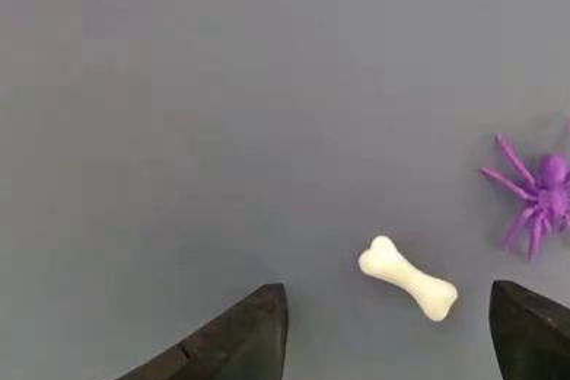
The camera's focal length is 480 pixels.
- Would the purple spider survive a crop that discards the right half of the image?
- no
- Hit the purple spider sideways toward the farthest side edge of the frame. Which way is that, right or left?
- left
